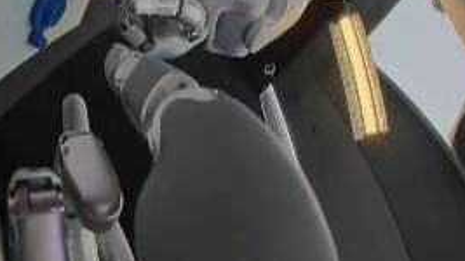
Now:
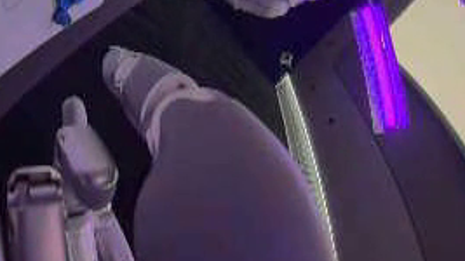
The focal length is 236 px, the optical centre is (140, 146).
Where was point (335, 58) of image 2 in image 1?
[317, 67]
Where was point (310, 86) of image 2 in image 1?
[294, 95]
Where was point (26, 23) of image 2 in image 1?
[1, 47]
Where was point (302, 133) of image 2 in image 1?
[286, 142]
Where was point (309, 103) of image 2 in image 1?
[292, 113]
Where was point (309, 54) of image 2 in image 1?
[291, 64]
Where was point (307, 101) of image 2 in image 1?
[290, 111]
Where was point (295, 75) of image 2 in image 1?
[278, 86]
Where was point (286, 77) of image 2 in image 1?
[270, 87]
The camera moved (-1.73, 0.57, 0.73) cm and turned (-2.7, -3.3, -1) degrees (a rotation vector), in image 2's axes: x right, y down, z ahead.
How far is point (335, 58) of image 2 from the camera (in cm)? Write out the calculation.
Match in image 1: (317, 67)
Lens distortion: too large to triangulate
Depth by eye: about 179.1 cm
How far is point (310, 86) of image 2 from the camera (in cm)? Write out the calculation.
Match in image 1: (294, 95)
Lens distortion: too large to triangulate
Depth by eye: about 199.6 cm
